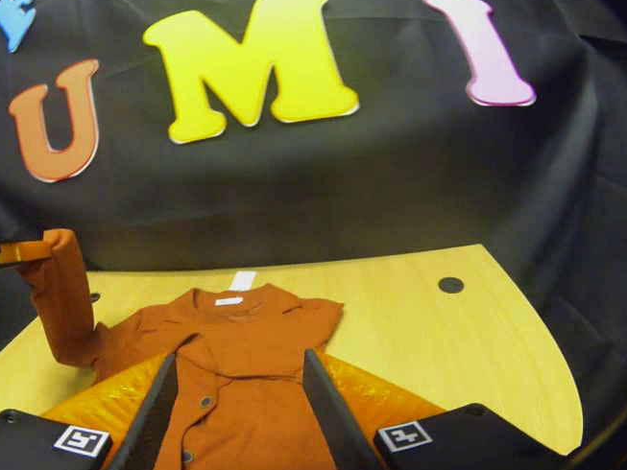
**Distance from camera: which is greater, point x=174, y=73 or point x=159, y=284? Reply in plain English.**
Seen from the camera, of point x=174, y=73 and point x=159, y=284 the further one is point x=159, y=284.

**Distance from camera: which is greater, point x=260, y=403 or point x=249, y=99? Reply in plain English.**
Seen from the camera, of point x=260, y=403 and point x=249, y=99 the further one is point x=249, y=99.

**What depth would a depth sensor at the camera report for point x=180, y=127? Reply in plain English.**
Point x=180, y=127 appears at a camera distance of 51.6 centimetres.

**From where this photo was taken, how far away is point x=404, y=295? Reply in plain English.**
The range from the camera to point x=404, y=295 is 57.9 centimetres.

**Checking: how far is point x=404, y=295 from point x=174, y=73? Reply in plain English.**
Measured in 3D, the distance from point x=404, y=295 to point x=174, y=73 is 65.3 centimetres.

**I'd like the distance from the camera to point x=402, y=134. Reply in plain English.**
Seen from the camera, point x=402, y=134 lies at a depth of 52.9 centimetres.

